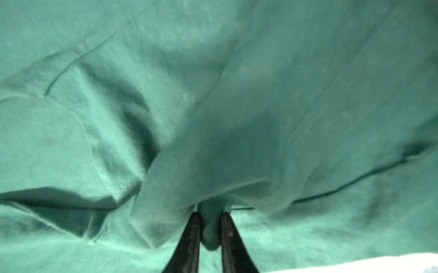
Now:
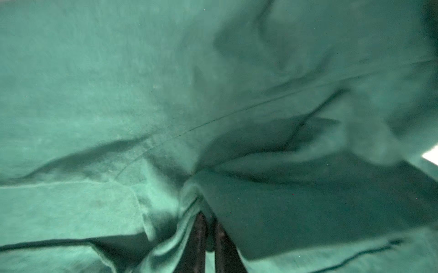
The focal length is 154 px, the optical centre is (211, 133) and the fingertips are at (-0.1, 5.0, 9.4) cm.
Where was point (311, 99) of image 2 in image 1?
out of view
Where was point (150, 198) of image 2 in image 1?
[98, 128]
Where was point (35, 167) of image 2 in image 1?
out of view
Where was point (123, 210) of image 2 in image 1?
[74, 146]
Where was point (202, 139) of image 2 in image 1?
[141, 35]
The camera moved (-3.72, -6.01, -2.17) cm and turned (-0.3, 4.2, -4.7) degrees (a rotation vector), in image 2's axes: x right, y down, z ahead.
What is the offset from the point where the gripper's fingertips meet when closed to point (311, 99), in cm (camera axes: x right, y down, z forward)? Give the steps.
In image 1: out of view, so can't triangulate
Estimated depth ~ 10.8 cm
Right of the camera ~ 7.1 cm
Down from the camera ~ -2.2 cm
From the fingertips = (right, down, depth) - fingertips = (7.1, -2.2, 10.8) - (-0.1, 5.0, 9.4) = (7.2, -7.2, 1.4) cm
Between the fingers? no
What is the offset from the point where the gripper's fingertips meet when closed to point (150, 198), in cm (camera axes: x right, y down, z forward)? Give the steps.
In image 1: (98, 128)
Lens distortion: small
Corrected for the turn = (98, 128) rotated by (0.3, -4.2, 4.7) degrees = (80, 117)
Shift in y = 117 - 198 = -81 px
Pixels from centre = 117 - 133 = -16 px
Depth = (focal length * move down - pixels from centre * move ahead) / shift = (154 * (-6.01) - (-16) * (-2.17)) / (-81) = (-925.54 - 34.72) / (-81) = -960.26 / (-81) = 11.9 cm
Right of the camera ~ -4.7 cm
Down from the camera ~ 4.8 cm
From the fingertips = (right, down, depth) - fingertips = (-4.7, 4.8, 11.9) - (-0.1, 5.0, 9.4) = (-4.6, -0.2, 2.5) cm
Between the fingers? no
